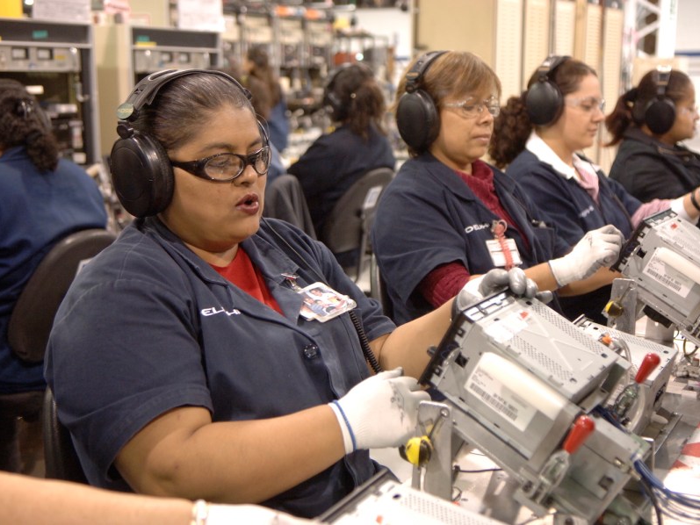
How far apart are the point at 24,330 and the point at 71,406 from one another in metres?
1.33

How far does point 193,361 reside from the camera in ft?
3.80

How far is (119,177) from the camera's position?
1.27m

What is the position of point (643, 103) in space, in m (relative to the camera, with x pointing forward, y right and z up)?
(3.39, 1.27, 0.69)

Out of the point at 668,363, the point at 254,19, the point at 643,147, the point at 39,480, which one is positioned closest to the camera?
the point at 39,480

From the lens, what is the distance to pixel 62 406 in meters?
1.12

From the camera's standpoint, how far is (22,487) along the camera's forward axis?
893 mm

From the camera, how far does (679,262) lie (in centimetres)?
168

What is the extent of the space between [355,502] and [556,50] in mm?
3907

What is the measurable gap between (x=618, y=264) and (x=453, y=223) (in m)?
0.44

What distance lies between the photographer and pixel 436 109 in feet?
6.96

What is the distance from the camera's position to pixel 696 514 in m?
1.13

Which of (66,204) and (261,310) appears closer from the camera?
(261,310)

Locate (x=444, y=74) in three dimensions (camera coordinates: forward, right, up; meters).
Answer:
(2.12, 0.25, 0.51)

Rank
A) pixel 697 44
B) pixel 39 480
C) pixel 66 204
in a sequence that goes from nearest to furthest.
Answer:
pixel 39 480, pixel 66 204, pixel 697 44

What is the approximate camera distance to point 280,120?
533 cm

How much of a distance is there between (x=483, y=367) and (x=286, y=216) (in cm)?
196

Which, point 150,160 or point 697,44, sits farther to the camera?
point 697,44

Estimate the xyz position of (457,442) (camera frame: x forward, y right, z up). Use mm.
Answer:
(1090, 148, -248)

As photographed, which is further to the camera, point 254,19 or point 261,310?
point 254,19

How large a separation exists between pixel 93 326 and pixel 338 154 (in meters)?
2.70

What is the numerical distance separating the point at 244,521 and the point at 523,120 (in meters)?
2.15

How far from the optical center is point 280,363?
1258 millimetres
